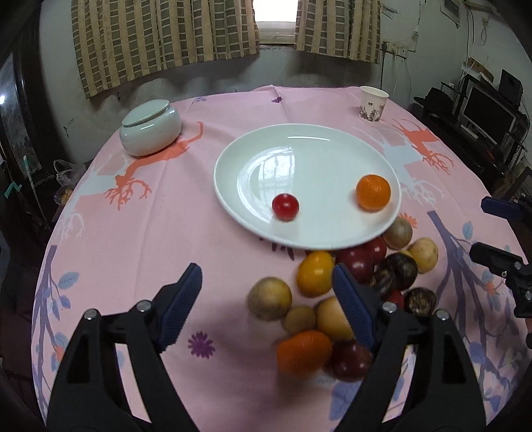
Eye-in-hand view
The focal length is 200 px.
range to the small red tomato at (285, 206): 9 inches
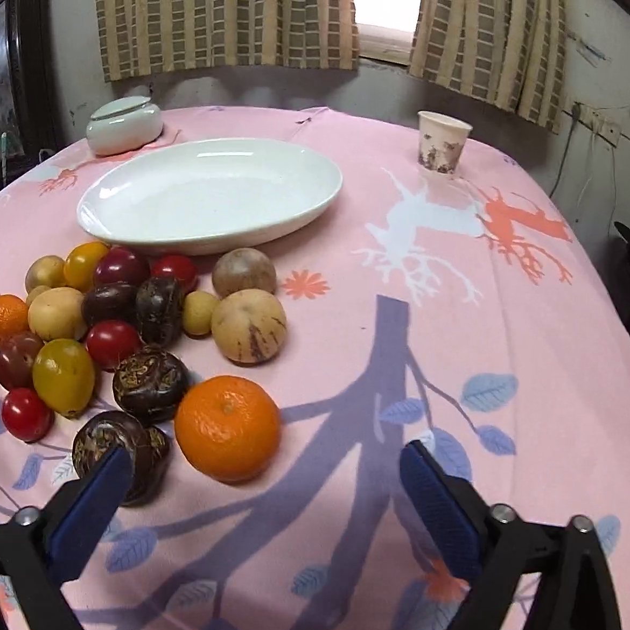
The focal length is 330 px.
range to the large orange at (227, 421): 5 inches
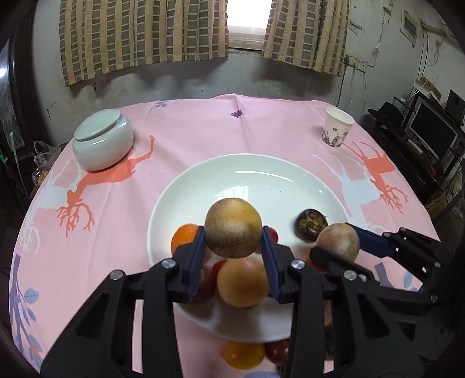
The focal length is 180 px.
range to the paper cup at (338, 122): 12 inches
